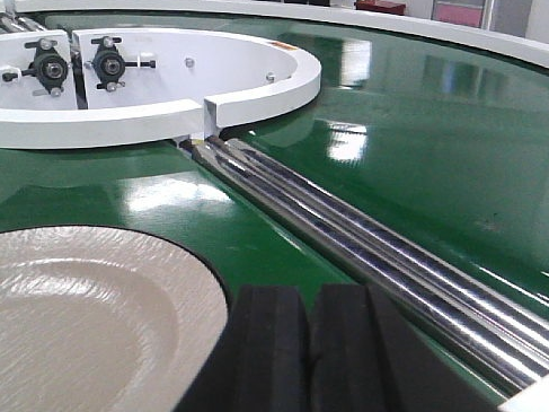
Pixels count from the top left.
### Is pixel 112,22 farther from the camera than pixel 236,245, or is it the other way around?
pixel 112,22

### what is distance of pixel 209,137 to the camera
In cm, please. Digits only.
68.2

### am i right that pixel 196,87 is further from camera than pixel 298,312
Answer yes or no.
yes

